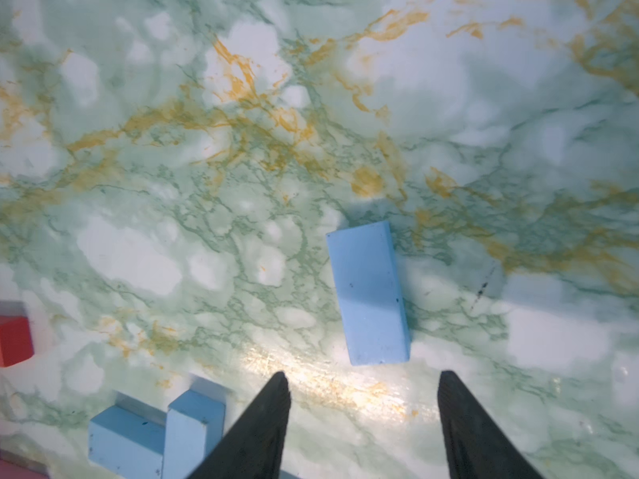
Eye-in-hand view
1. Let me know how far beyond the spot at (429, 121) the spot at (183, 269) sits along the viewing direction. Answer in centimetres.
6.1 cm
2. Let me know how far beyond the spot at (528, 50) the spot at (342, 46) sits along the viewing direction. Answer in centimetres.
2.8 cm
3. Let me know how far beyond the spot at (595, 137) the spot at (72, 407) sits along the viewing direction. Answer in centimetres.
13.7 cm
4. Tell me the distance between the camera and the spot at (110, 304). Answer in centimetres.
20.5 cm
